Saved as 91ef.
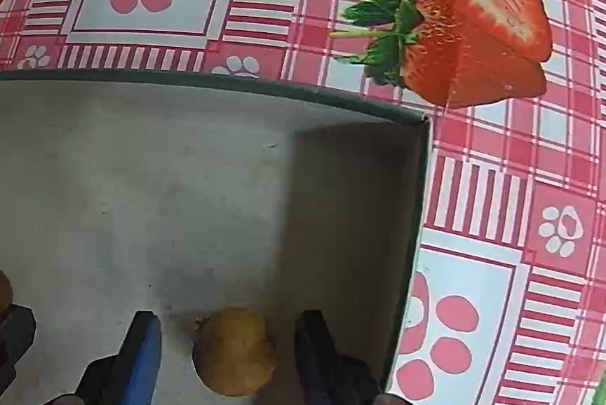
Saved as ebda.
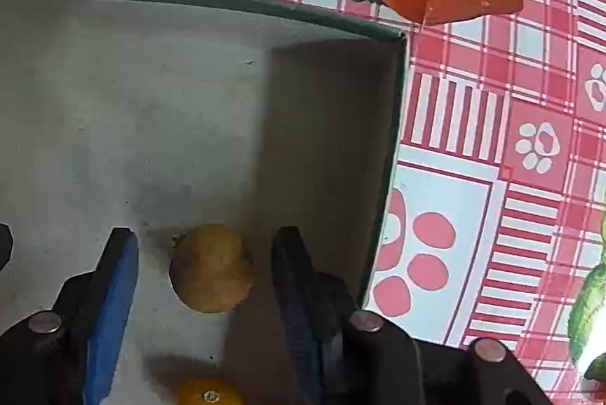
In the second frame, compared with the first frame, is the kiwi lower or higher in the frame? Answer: Higher.
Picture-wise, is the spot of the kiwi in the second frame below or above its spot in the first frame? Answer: Above.
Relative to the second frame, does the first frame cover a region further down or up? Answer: Up.
